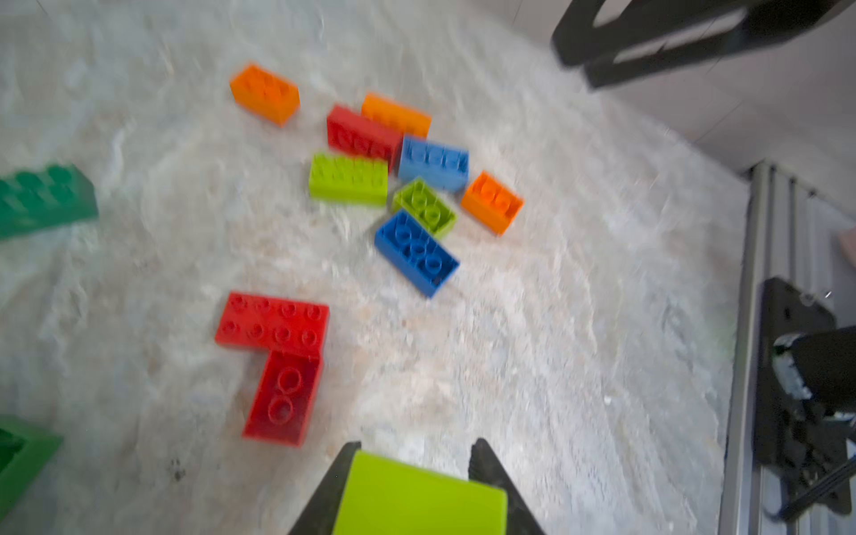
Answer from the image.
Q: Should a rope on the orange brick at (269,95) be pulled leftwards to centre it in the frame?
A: no
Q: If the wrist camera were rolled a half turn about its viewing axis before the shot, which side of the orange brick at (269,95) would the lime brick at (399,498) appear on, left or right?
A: left
